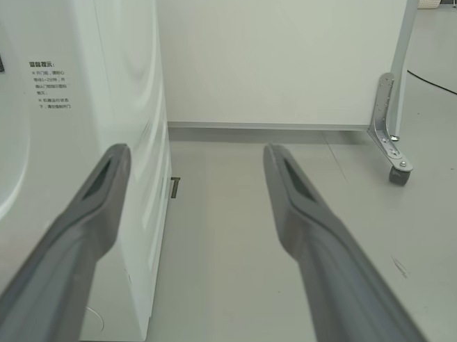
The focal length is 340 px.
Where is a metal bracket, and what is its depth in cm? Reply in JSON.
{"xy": [401, 164], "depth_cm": 84.7}
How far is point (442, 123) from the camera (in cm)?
111.9
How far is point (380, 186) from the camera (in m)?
0.870
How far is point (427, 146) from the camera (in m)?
1.012
